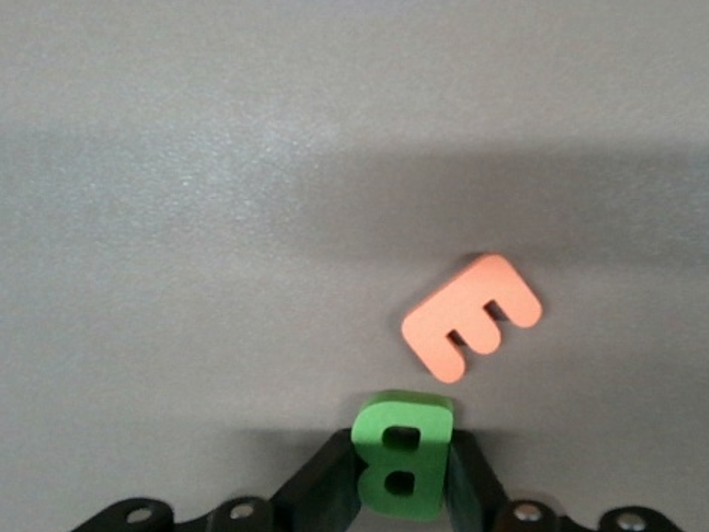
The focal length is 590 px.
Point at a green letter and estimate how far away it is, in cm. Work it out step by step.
Location: (402, 427)
Endpoints: (390, 516), (407, 392)
Apparent size = √((407 − 390)² + (516 − 392)²) = 125 px
Real size ≈ 3.2 cm
Distance = focal length × real size ÷ apparent size = 590 × 3.2 ÷ 125 = 15.1 cm
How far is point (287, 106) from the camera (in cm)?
14.9
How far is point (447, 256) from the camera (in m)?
0.153
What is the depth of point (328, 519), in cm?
13.6
